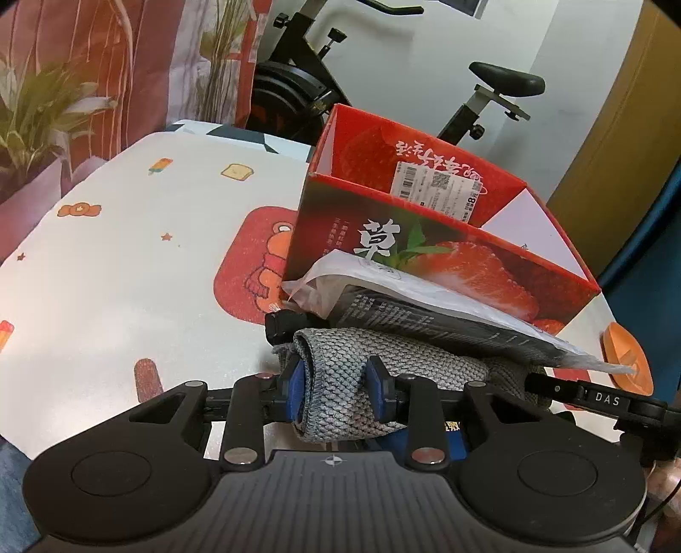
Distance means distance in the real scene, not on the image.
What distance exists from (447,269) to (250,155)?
362mm

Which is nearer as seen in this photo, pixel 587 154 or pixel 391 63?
pixel 587 154

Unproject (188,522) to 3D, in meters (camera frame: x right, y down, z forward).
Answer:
(-0.024, 0.039, 0.037)

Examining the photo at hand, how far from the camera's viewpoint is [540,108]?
78.7cm

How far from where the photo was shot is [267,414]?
0.304ft

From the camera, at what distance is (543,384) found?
20.7cm

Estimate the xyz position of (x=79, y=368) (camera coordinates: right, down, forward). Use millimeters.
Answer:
(-194, 62, 178)

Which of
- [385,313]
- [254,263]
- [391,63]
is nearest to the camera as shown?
[385,313]

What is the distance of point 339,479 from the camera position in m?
0.052

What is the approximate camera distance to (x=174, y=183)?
1.165 feet

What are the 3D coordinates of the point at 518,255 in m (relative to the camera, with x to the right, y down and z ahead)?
(0.144, -0.024, 0.221)

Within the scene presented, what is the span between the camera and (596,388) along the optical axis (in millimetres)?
165

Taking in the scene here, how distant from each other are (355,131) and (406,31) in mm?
895

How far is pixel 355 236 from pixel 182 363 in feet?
0.523

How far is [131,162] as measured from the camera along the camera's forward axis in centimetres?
36.2

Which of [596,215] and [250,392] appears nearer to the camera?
[250,392]

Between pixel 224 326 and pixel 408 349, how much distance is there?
0.153 metres

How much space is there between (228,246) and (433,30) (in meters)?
1.126

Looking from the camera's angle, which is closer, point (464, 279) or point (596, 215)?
point (464, 279)

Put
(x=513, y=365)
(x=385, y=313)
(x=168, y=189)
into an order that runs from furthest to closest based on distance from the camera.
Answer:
(x=168, y=189) → (x=513, y=365) → (x=385, y=313)

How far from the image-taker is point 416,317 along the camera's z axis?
6.55 inches

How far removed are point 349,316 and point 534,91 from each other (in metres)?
0.920

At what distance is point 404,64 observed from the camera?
3.082 ft
